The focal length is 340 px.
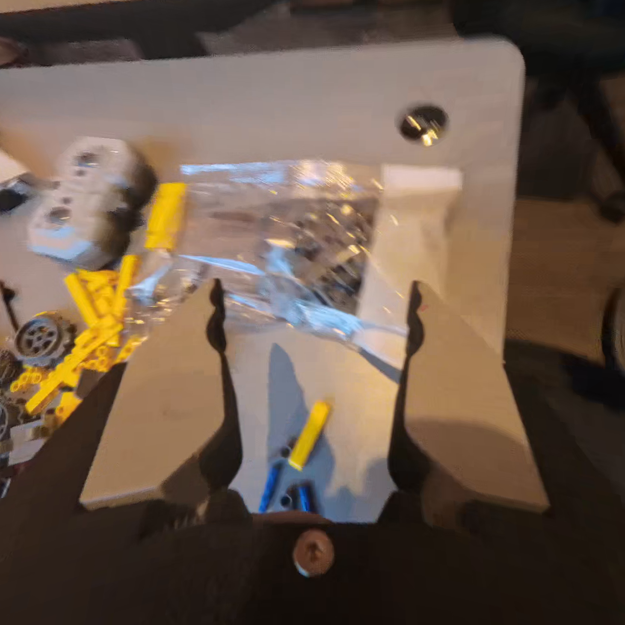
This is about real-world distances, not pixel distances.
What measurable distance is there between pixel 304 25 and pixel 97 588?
1531mm

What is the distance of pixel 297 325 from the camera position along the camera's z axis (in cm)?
22.5

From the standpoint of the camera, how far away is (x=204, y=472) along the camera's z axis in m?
0.068

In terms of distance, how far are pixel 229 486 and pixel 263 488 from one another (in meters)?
0.021

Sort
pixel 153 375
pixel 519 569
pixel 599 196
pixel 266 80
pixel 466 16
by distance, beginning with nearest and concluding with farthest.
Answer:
pixel 519 569 < pixel 153 375 < pixel 266 80 < pixel 466 16 < pixel 599 196

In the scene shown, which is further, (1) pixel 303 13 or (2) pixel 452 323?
(1) pixel 303 13

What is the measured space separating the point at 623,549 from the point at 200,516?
0.073 meters

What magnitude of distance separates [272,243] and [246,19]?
0.245 metres

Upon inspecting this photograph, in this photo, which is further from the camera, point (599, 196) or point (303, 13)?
point (303, 13)

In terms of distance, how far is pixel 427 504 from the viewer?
0.069 meters

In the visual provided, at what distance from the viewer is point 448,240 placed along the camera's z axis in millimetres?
220

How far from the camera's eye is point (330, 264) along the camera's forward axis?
0.203 metres

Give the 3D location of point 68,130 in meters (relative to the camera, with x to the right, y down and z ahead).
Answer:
(-0.236, -0.176, 0.337)

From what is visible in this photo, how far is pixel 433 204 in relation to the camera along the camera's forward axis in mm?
226

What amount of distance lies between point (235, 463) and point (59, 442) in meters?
0.035

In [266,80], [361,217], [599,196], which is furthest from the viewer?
[599,196]

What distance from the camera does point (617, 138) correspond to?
29.82 inches

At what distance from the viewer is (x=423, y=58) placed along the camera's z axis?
265 millimetres

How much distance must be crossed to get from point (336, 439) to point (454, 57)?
288mm

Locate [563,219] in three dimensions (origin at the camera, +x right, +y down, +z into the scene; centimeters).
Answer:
(64.2, -23.8, 87.3)

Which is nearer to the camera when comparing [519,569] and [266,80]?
[519,569]

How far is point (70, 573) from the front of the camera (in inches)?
2.02

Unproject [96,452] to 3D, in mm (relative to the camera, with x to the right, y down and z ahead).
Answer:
(-42, 27, 68)
